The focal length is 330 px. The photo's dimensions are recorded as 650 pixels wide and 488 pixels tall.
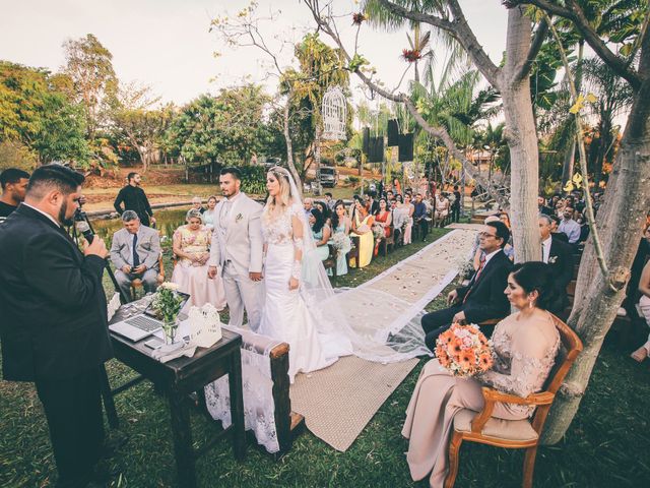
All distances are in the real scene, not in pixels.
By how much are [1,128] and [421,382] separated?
23470mm

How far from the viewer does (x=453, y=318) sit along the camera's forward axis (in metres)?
3.88

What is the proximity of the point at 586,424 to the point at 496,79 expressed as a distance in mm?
3353

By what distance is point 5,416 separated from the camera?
339 centimetres

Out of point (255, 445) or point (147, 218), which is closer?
point (255, 445)

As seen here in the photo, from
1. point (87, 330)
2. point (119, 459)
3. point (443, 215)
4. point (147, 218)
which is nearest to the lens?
point (87, 330)

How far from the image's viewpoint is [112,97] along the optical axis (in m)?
31.1

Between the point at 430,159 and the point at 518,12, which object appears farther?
the point at 430,159

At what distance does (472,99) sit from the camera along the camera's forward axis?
16.8 meters

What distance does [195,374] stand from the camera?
2.29 meters

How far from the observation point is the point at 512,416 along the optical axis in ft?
8.23

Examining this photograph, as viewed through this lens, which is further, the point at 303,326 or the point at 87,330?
the point at 303,326

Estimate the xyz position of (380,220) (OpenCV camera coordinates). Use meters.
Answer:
(1.72, -0.74, 10.36)

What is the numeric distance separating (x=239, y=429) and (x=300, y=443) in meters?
0.62

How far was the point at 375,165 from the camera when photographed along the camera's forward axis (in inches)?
1569

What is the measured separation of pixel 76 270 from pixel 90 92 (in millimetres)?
39372

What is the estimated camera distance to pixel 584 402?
139 inches

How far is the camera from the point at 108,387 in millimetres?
3174

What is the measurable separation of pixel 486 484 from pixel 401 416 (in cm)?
91

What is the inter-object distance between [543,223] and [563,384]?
8.93 ft

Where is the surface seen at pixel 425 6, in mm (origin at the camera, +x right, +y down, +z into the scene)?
(1382, -3276, 4602)

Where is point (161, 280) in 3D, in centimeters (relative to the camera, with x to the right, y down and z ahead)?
(-282, 62, 576)

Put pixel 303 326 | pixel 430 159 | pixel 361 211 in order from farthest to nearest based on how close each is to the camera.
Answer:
1. pixel 430 159
2. pixel 361 211
3. pixel 303 326
